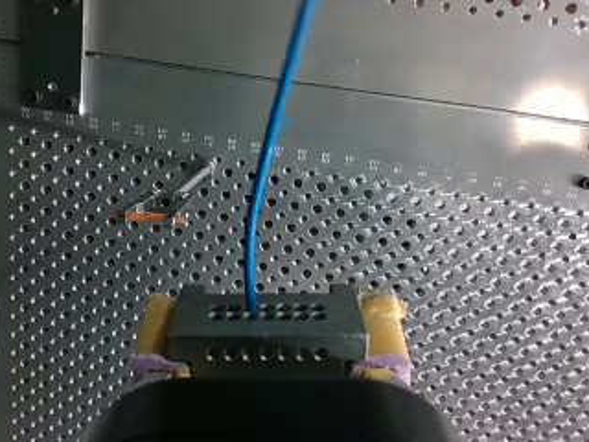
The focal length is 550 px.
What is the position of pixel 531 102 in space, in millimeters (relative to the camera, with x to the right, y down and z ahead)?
(183, -92, 444)

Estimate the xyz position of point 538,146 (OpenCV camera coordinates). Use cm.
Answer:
(19.2, -5.9, 45.3)

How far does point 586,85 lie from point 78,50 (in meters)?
0.399

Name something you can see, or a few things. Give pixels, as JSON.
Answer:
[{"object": "matte black block connector", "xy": [264, 332]}, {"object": "blue cable", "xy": [260, 185]}]

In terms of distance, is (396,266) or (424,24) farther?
(396,266)

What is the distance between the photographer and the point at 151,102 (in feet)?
1.505

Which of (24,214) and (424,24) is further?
(24,214)

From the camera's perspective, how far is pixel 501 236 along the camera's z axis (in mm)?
474

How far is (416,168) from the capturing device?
46.3 cm

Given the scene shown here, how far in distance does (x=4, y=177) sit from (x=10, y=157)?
0.020m

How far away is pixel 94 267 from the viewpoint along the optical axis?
50.1 cm

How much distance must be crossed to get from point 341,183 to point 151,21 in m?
0.201

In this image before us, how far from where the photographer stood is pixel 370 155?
46.2 cm

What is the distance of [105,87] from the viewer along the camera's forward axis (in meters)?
0.458

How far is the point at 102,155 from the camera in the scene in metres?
0.473

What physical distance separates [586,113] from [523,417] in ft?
0.900

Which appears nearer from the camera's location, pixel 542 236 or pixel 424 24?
pixel 424 24

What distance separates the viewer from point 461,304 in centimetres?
49.2
